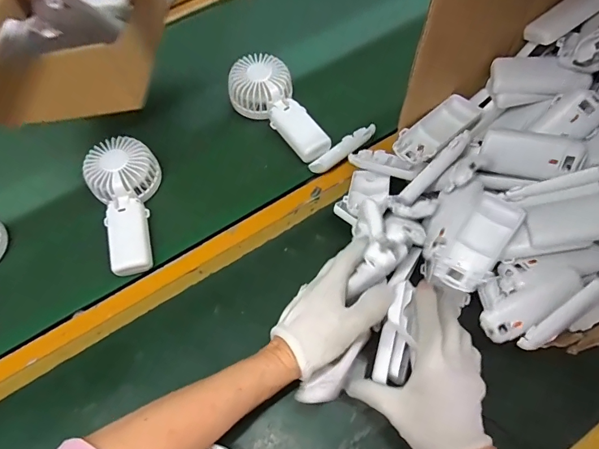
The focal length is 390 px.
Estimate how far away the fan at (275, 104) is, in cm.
53.1
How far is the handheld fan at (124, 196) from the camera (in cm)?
48.2
